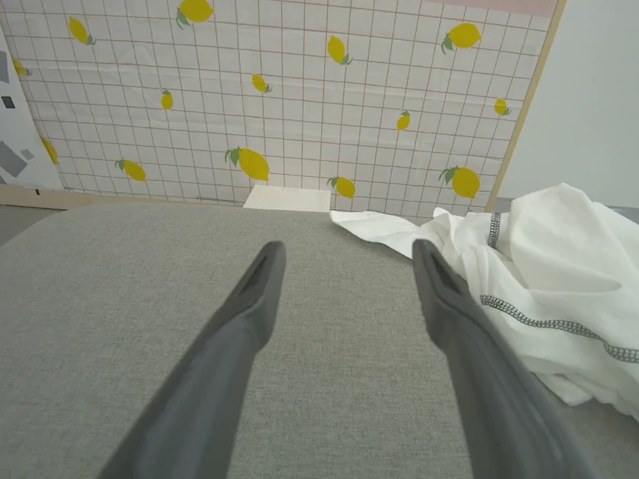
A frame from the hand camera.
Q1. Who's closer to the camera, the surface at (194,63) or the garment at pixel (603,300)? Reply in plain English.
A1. Looking at the surface at (194,63) and the garment at pixel (603,300), the camera sits closer to the garment at pixel (603,300).

